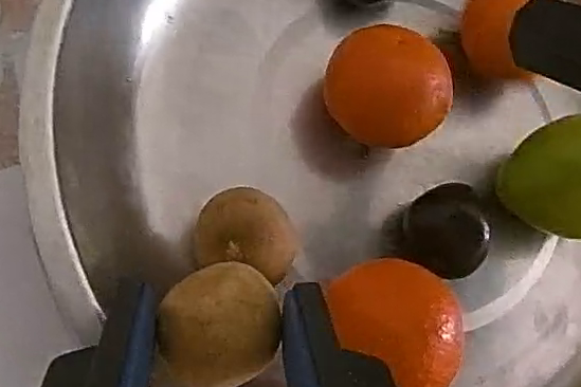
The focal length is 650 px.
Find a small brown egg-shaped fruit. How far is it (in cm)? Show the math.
Location: (219, 317)
Edges: (194, 273), (243, 382)
Size in the image = sqrt((243 - 194)^2 + (382 - 273)^2) = 120 px
Actual size: about 2.3 cm
Distance = focal length * actual size / size in the image = 650 * 2.3 / 120 = 12.5 cm
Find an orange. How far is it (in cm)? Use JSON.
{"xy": [389, 308], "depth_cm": 14.1}
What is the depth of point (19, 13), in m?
0.19
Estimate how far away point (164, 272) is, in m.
0.16
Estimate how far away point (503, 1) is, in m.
0.19
